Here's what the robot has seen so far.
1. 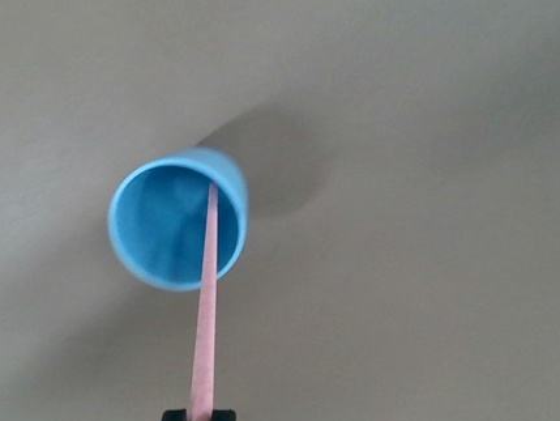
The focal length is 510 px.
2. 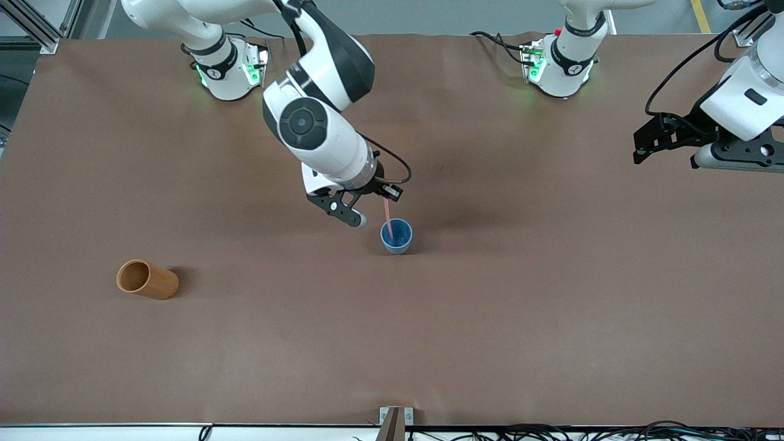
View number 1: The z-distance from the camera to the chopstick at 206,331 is 0.19 meters.
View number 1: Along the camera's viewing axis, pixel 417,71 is 0.36 meters out.
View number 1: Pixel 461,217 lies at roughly 0.39 meters from the camera.
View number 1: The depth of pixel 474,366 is 0.43 meters.
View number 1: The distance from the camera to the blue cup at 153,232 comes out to 0.34 meters.
